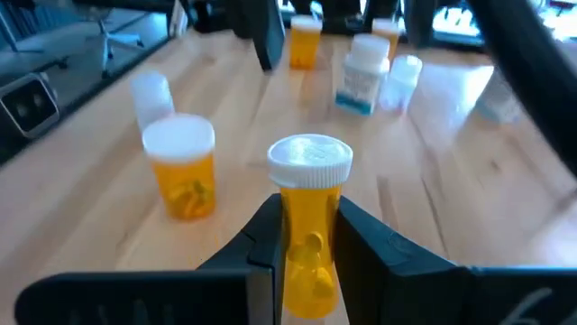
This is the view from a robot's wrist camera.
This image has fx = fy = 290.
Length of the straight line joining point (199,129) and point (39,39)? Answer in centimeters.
338.4 cm
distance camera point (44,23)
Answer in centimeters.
258.9 cm
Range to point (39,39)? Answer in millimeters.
2577 mm
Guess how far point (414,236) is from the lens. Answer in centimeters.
22.5 cm
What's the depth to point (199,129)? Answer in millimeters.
197 mm
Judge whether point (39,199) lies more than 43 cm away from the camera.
no
